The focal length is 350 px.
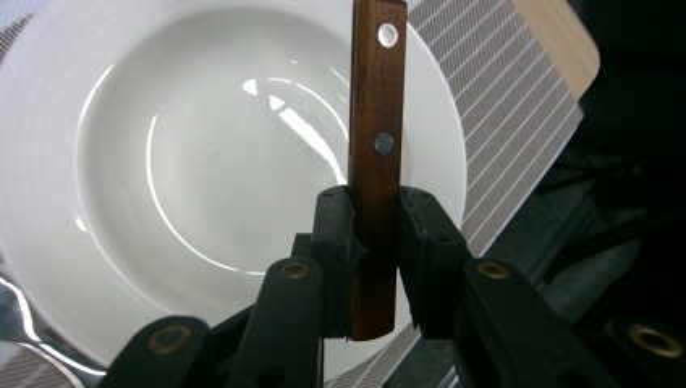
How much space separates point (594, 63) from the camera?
0.32 meters

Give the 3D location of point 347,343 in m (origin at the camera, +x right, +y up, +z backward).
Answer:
(0.002, -0.072, -0.169)

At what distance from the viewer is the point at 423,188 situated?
0.19 meters

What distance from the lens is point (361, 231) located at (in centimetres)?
9.6

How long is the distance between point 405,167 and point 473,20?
134 millimetres

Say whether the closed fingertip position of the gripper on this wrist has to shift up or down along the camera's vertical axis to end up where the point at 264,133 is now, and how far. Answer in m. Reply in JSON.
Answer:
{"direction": "up", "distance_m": 0.039}

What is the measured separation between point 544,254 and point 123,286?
120.7 centimetres

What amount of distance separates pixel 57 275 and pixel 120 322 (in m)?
0.03

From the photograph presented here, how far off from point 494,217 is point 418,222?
184 millimetres

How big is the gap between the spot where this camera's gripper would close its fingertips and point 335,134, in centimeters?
9.6

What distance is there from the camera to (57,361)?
0.16 m

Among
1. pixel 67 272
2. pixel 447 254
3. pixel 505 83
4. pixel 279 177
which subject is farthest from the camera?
pixel 505 83

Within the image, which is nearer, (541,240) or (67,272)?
(67,272)

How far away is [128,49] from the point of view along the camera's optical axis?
0.15 meters

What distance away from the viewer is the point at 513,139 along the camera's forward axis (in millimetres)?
254

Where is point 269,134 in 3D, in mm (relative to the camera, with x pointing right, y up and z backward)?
(-39, 31, -189)

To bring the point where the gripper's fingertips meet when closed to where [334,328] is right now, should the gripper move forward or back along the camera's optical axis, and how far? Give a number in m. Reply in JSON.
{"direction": "back", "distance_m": 0.037}

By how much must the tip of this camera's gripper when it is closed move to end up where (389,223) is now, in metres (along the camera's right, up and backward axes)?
(0.004, -0.002, 0.016)

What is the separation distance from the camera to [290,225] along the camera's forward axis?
19.0cm

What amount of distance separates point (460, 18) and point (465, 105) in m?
0.06

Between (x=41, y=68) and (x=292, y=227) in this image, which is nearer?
(x=41, y=68)

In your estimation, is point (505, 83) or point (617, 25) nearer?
point (505, 83)

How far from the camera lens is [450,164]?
193mm

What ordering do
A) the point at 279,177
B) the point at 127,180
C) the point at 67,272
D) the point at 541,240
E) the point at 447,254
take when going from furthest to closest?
the point at 541,240
the point at 279,177
the point at 127,180
the point at 67,272
the point at 447,254

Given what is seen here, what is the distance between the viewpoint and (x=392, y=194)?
9.6cm

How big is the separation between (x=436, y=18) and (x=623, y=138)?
59.6 cm

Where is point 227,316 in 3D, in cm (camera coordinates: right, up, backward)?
(-5.3, -5.7, -16.2)
